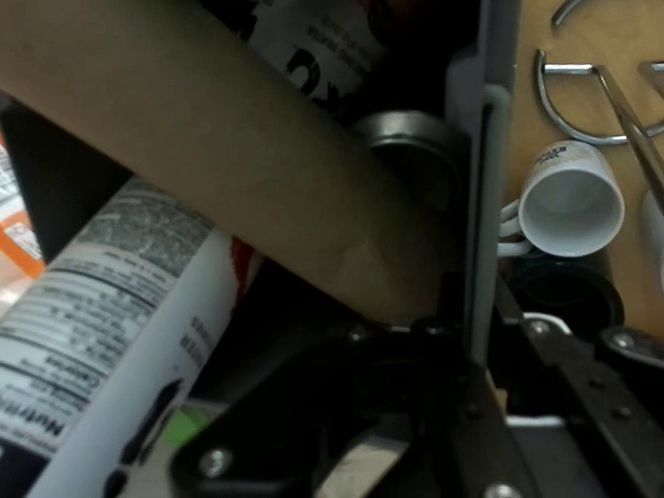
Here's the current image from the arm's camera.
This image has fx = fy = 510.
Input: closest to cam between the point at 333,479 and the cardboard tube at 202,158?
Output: the point at 333,479
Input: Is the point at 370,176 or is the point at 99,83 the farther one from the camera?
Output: the point at 370,176
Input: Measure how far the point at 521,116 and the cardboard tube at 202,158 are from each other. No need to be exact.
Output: 382 millimeters
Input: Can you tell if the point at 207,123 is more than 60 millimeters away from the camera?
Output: yes
